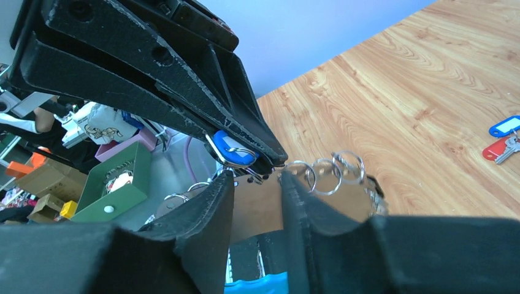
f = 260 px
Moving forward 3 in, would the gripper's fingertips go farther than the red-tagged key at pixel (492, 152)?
no

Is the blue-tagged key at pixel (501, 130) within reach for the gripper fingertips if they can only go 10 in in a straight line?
no

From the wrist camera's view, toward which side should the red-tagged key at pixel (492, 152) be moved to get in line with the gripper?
left

